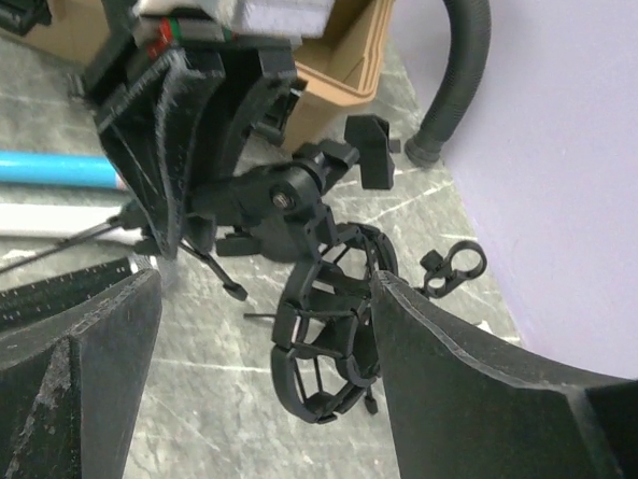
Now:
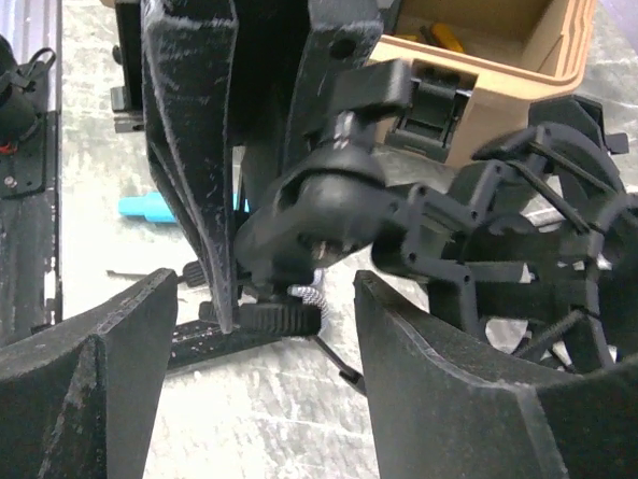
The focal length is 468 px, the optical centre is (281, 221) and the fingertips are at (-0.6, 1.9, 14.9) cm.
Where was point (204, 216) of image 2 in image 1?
[171, 183]
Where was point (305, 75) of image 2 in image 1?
[249, 98]
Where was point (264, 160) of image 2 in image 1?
[211, 145]
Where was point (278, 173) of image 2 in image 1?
[220, 153]
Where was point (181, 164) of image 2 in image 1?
[163, 150]
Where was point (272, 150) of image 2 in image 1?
[218, 138]
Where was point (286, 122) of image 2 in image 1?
[231, 122]
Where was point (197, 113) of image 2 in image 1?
[181, 119]
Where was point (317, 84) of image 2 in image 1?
[254, 103]
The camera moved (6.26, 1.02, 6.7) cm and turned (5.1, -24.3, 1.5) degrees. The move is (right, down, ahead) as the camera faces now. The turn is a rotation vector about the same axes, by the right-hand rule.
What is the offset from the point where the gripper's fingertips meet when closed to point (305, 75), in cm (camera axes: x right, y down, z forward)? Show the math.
Match in image 1: (249, 98)
Lens distortion: small
With the camera's turn undone = (249, 98) rotated by (-5.1, 24.3, -1.5) degrees = (451, 134)
Shift in x = 451 - 305 = 146 px
Pixels from centre = 451 - 281 = 170 px
Depth = (focal length * move right - pixels from centre * move ahead) / shift = (468 * 6.26 - 170 * 6.7) / 146 = (2929.68 - 1139) / 146 = 1790.68 / 146 = 12.3 cm
Right of the camera = (x - centre x) * depth / focal length = (305 - 281) * 12.3 / 468 = 0.6 cm
Down from the camera = (y - centre y) * depth / focal length = (75 - 221) * 12.3 / 468 = -3.8 cm
From the fingertips = (right, down, depth) - fingertips = (0.6, -3.8, 12.3) - (-0.6, 1.9, 14.9) = (1.2, -5.7, -2.6) cm
Between the fingers? no
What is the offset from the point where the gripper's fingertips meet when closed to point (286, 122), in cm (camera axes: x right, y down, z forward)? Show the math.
Match in image 1: (231, 122)
Lens distortion: small
With the camera's turn undone = (231, 122) rotated by (-5.1, 24.3, -1.5) degrees = (432, 161)
Shift in x = 432 - 286 = 146 px
Pixels from centre = 432 - 281 = 151 px
Depth = (focal length * move right - pixels from centre * move ahead) / shift = (468 * 6.26 - 151 * 6.7) / 146 = (2929.68 - 1011.7) / 146 = 1917.98 / 146 = 13.1 cm
Right of the camera = (x - centre x) * depth / focal length = (286 - 281) * 13.1 / 468 = 0.1 cm
Down from the camera = (y - centre y) * depth / focal length = (122 - 221) * 13.1 / 468 = -2.8 cm
From the fingertips = (right, down, depth) - fingertips = (0.1, -2.8, 13.1) - (-0.6, 1.9, 14.9) = (0.7, -4.7, -1.8) cm
Between the fingers? no
